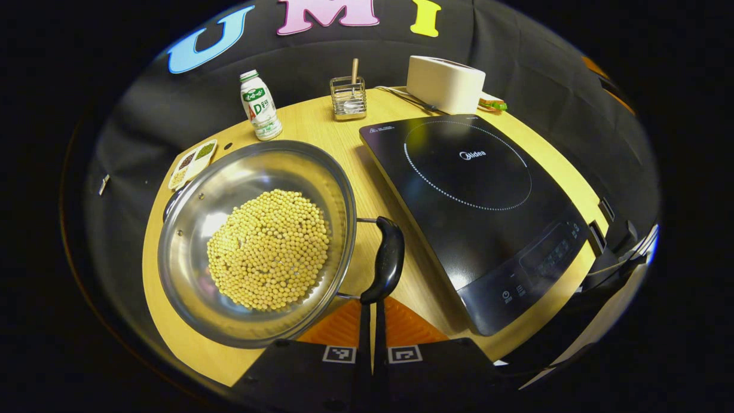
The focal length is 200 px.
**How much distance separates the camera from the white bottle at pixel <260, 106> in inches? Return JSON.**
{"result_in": 11.9}

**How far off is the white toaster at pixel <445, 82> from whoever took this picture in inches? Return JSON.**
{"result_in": 12.7}

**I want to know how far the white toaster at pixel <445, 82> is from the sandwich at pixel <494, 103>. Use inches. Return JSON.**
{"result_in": 8.3}

